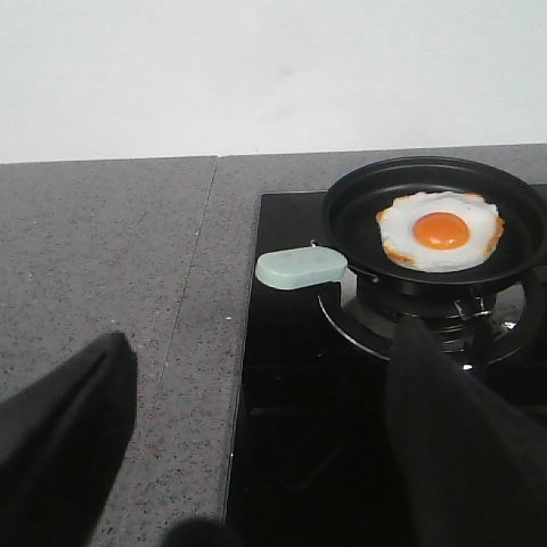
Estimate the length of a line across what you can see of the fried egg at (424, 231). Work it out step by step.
Actual size ≈ 8.9 cm
Opposite edges: (381, 231), (503, 231)
Size in the image = 503 − 381 = 122 px
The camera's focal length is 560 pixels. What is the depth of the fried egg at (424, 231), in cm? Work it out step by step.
Distance = focal length × actual size / size in the image = 560 × 8.9 / 122 = 40.9 cm
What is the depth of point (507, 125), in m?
0.665
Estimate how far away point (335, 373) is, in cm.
40.7
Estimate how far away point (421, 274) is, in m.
0.362
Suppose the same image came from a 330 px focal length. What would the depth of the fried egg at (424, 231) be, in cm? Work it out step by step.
Distance = focal length × actual size / size in the image = 330 × 8.9 / 122 = 24.1 cm
